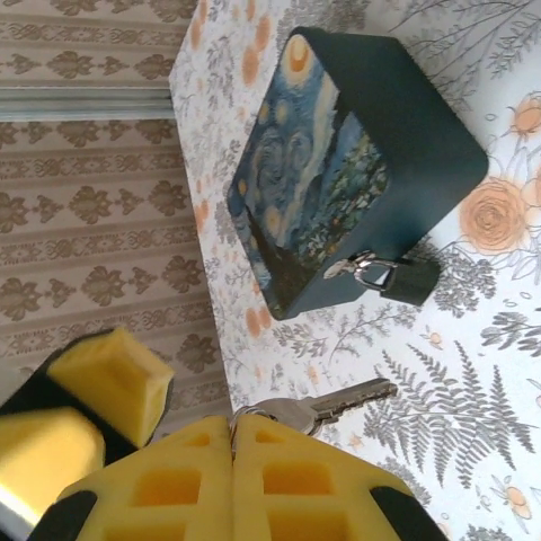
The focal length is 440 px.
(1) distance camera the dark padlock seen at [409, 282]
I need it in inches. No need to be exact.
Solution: Roughly 11in from the viewpoint.
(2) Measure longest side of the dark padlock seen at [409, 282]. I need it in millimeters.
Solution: It's about 50mm long.
